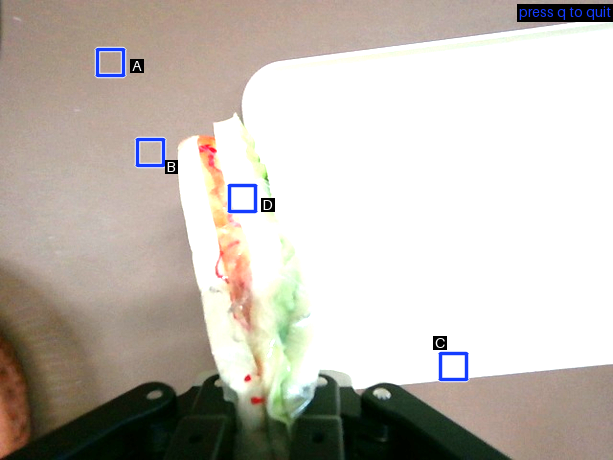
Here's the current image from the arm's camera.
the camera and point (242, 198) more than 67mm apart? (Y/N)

Y.

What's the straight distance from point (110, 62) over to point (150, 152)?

81mm

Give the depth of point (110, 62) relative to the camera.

I'd estimate 306mm.

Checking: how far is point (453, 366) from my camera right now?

Somewhere near 305mm.

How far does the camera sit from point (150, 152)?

Roughly 309mm from the viewpoint.

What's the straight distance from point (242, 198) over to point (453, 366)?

Straight line: 248mm.

